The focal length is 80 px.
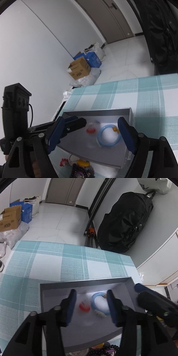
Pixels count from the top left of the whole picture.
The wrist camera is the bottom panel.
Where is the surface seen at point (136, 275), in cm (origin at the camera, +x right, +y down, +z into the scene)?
(17.9, 3.2, 28.4)

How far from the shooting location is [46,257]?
0.652 ft

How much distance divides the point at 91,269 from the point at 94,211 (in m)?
0.87

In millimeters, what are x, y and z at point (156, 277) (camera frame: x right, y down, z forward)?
(640, 86, 610)

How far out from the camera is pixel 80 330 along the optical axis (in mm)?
126

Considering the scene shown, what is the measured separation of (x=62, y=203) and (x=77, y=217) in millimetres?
924

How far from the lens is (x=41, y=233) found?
84.2 centimetres

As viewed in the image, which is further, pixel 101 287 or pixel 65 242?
pixel 65 242

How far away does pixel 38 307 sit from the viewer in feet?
0.41

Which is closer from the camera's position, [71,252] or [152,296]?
[152,296]

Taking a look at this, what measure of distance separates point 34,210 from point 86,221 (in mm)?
969

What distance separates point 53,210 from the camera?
4.371 feet

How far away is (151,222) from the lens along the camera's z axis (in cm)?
32.0

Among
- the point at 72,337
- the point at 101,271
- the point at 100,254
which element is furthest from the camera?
the point at 100,254

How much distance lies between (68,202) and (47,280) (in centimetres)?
236.8

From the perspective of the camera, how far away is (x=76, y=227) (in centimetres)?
115.9

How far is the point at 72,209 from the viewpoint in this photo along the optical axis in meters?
1.65

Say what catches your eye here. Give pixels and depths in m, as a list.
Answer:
- grey tray (85,282): 0.136 m
- green checked cloth (58,262): 0.204 m
